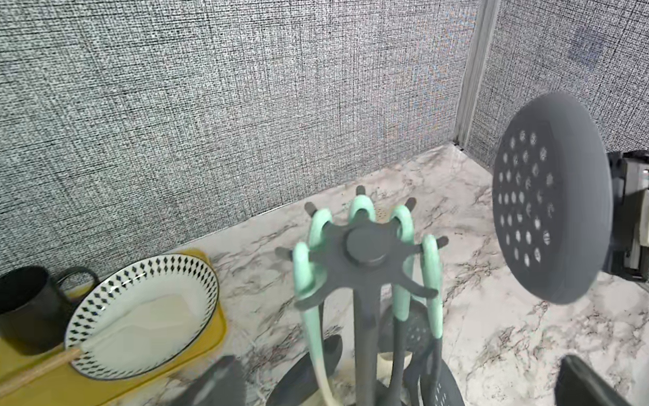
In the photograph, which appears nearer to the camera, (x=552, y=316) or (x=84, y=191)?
(x=552, y=316)

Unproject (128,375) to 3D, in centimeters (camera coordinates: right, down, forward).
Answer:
(-25.9, 21.8, 55.8)

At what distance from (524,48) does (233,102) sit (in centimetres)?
67.2

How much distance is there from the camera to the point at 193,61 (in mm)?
622

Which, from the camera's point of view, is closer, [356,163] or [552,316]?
[552,316]

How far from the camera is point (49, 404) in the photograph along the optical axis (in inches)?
22.22

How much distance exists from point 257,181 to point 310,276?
61.9cm

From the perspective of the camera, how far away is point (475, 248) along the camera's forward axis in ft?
2.309

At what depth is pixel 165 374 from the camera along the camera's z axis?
0.581m

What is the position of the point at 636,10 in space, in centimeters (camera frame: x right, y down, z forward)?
(56.9, -33.1, 51.5)

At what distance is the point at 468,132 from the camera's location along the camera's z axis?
3.272 feet

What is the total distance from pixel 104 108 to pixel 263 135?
0.840 ft

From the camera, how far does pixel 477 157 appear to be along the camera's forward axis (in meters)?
0.999

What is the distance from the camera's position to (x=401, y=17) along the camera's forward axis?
0.724 m

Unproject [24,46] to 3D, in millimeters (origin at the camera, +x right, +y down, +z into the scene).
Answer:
(-390, -199, 536)

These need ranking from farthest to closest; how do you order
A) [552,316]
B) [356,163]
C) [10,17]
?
[356,163], [552,316], [10,17]

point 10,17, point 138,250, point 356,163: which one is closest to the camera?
point 10,17

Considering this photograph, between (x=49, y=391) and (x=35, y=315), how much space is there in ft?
0.319

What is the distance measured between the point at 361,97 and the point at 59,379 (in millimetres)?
677

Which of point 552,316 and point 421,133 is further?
point 421,133

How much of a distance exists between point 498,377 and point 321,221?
478 millimetres

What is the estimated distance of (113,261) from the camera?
2.537ft

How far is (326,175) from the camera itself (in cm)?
88.1
